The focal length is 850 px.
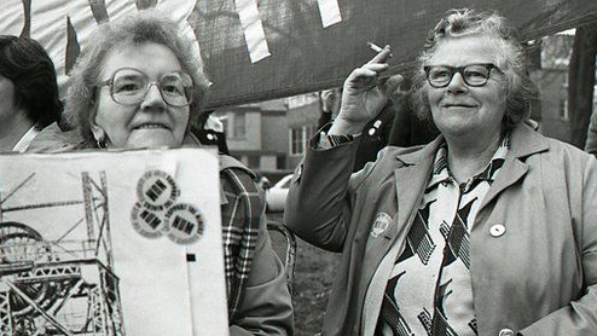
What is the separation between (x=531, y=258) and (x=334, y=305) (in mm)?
663

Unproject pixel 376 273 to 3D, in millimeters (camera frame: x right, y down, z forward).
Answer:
(244, 331, 2648)

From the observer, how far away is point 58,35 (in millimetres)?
3658

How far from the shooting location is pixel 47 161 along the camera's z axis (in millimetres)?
1575

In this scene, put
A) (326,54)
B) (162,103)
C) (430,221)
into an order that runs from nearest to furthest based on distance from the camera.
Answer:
(162,103) < (430,221) < (326,54)

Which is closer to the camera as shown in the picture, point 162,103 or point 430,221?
point 162,103

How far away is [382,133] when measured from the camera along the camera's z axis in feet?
18.7

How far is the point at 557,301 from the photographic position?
7.97 feet

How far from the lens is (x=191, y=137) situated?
2.48 metres

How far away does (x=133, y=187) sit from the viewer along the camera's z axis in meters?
1.56

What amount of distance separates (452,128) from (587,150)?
366 cm

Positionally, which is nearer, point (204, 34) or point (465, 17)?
point (465, 17)

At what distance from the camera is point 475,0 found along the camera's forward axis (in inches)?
132

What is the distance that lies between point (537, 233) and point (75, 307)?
55.6 inches

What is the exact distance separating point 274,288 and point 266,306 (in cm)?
5

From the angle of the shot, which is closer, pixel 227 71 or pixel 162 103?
pixel 162 103

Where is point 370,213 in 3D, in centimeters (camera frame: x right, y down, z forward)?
(24, 15, 277)

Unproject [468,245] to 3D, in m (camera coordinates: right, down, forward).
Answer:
(0.50, 0.23, 2.53)

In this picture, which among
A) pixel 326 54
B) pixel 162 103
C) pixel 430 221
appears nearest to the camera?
pixel 162 103

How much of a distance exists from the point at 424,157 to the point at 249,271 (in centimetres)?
89

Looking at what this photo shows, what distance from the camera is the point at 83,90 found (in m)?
2.40

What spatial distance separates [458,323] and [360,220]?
1.58 ft

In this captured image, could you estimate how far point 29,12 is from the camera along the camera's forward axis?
3.65m
